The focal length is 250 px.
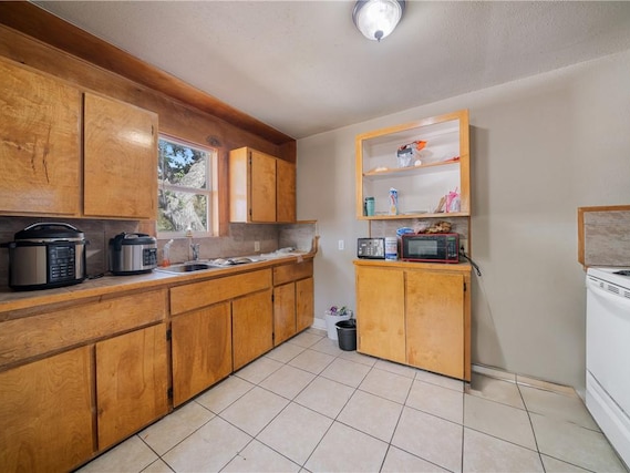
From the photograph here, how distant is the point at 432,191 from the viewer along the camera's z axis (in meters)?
2.40

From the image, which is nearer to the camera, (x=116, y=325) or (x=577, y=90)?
(x=116, y=325)

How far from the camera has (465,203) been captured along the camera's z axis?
2001 mm

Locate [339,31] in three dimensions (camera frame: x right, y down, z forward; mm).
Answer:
(158, -1272, 1539)

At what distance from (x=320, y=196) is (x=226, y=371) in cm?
209

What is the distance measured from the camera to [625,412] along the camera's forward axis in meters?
1.19

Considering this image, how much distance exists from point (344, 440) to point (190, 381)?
1.15 m

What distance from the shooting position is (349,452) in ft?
4.63

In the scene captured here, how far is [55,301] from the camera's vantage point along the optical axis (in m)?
1.28

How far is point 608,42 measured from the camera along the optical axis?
1.56 m

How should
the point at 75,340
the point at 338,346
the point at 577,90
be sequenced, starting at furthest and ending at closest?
the point at 338,346, the point at 577,90, the point at 75,340

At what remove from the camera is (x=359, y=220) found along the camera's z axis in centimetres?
284

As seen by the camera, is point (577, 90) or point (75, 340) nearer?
point (75, 340)

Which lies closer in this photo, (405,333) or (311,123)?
(405,333)

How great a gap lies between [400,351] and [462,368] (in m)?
0.49

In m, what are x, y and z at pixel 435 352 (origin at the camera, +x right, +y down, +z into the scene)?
(1.02, 0.98, 2.05)

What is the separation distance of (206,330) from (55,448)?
2.83 feet

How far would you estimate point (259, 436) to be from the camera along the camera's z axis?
1544mm

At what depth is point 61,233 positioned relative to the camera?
4.76 feet

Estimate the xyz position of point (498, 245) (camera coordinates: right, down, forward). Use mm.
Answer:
(1574, 75, 2050)

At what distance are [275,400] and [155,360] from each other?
34.1 inches

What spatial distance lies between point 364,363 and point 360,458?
0.96 m

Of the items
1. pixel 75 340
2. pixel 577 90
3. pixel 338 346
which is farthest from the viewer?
pixel 338 346
